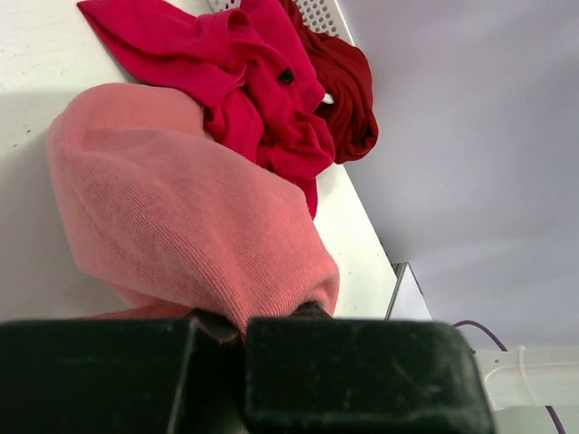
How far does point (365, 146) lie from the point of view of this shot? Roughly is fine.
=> 51 centimetres
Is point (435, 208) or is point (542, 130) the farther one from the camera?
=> point (435, 208)
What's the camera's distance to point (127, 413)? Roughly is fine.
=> 3 centimetres
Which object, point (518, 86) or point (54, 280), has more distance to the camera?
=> point (518, 86)
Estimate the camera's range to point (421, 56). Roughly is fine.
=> 58 centimetres
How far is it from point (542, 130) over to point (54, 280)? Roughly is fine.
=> 67 centimetres
